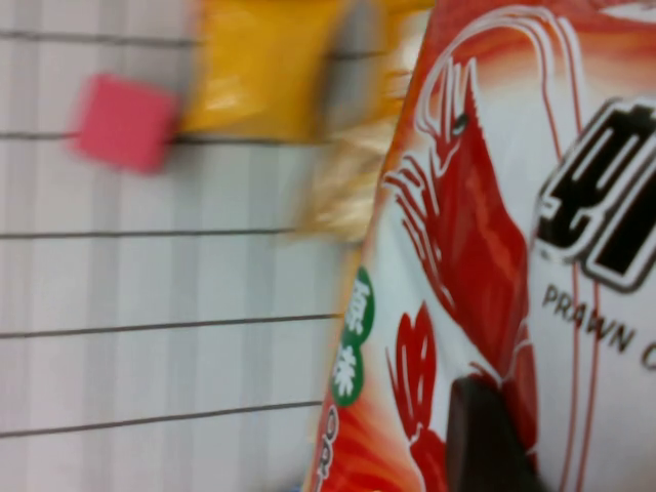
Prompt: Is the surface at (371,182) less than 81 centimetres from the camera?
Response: Yes

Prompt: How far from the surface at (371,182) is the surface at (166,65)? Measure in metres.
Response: Roughly 0.127 metres in a straight line.

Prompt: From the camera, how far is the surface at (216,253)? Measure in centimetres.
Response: Looks like 33.7 centimetres.

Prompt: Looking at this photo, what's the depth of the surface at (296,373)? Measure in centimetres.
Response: It's roughly 35.0 centimetres from the lens.

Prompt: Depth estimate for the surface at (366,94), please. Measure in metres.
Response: 0.354 metres from the camera.

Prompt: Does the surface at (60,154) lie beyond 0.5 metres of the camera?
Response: No

